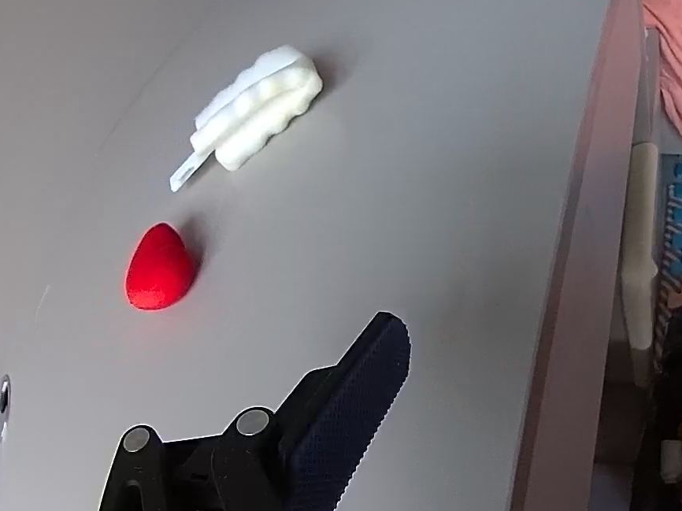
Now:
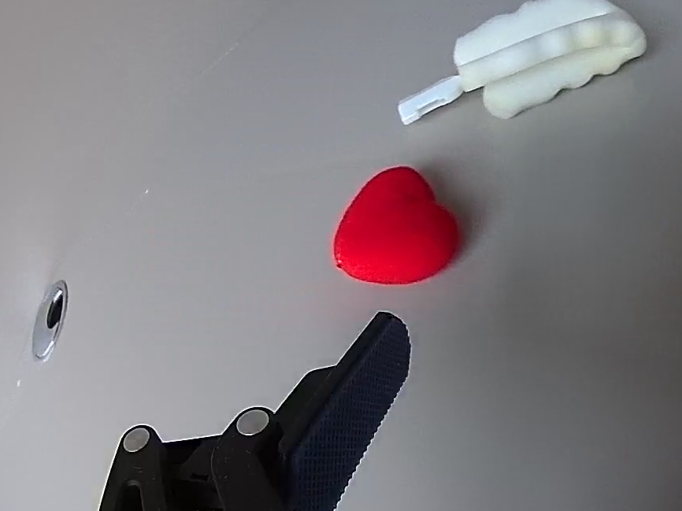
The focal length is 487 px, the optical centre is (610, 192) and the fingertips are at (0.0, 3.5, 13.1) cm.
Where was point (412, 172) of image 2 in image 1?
[166, 226]
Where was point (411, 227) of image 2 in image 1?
[158, 266]
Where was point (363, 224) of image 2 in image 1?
[135, 270]
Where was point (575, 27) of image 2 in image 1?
[258, 86]
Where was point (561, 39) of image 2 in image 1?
[249, 98]
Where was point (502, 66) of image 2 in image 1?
[216, 130]
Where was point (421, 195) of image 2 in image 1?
[168, 242]
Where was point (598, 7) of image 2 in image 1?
[285, 61]
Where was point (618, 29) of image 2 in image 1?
[289, 77]
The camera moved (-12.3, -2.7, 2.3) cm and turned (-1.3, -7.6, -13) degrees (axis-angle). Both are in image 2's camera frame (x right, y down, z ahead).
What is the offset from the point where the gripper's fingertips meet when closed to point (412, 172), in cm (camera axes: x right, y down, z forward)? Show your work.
In image 1: (166, 226)
Lens distortion: too large to triangulate
Depth ≈ 17.3 cm
Right of the camera ≈ -7.5 cm
Down from the camera ≈ -0.8 cm
From the fingertips = (right, down, depth) - fingertips = (-7.5, -0.8, 17.3) - (0.0, 3.5, 13.1) = (-7.5, -4.3, 4.2) cm
Between the fingers? no
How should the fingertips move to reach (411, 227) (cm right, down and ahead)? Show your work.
In image 1: (158, 266)
Lens distortion: too large to triangulate
Depth ≈ 15.6 cm
Right of the camera ≈ -6.8 cm
Down from the camera ≈ 1.2 cm
From the fingertips = (right, down, depth) - fingertips = (-6.8, 1.2, 15.6) - (0.0, 3.5, 13.1) = (-6.8, -2.3, 2.5) cm
Between the fingers? no
